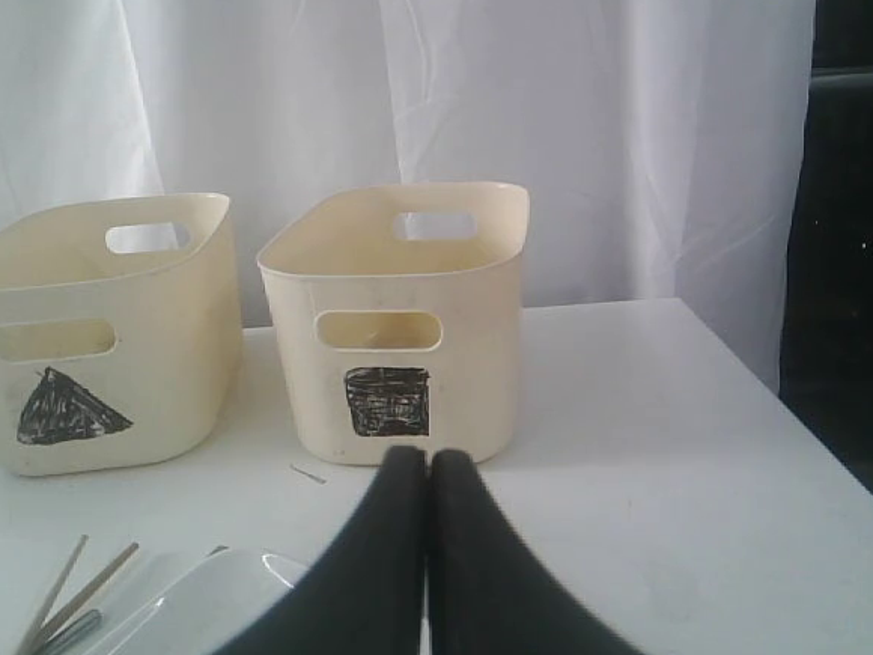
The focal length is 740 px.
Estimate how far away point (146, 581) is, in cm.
44.2
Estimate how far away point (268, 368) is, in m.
0.705
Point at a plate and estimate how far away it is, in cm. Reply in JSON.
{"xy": [205, 618], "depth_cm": 40.5}
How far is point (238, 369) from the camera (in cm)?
68.9
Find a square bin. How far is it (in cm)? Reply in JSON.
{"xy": [401, 307], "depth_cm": 45.8}
